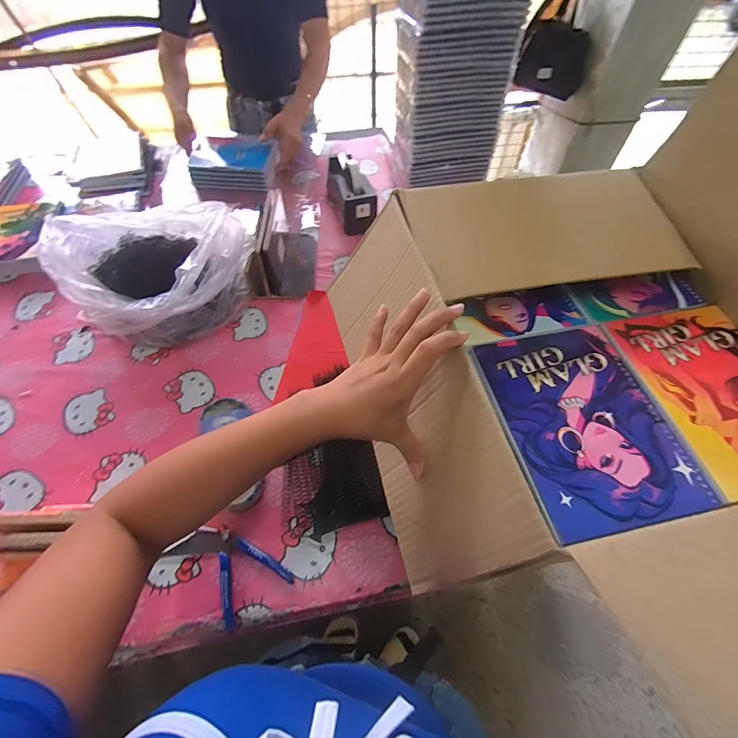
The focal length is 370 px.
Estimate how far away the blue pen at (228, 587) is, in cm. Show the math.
Opposite edges: (223, 552), (229, 631)
True size across the view ≈ 10.1 cm
Size in pixels = √((229 − 223)² + (631 − 552)²) = 79 px
Depth = focal length × true size / size in pixels = 370 × 10.1 / 79 = 47.3 cm
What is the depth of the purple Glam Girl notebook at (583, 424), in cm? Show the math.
Opposite edges: (553, 333), (642, 528)
True size across the view ≈ 20.2 cm
Size in pixels = √((642 − 553)² + (528 − 333)²) = 214 px
Depth = focal length × true size / size in pixels = 370 × 20.2 / 214 = 34.9 cm
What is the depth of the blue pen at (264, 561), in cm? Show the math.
Opposite edges: (233, 539), (294, 579)
True size across the view ≈ 9.6 cm
Size in pixels = √((294 − 233)² + (579 − 539)²) = 73 px
Depth = focal length × true size / size in pixels = 370 × 9.6 / 73 = 48.7 cm
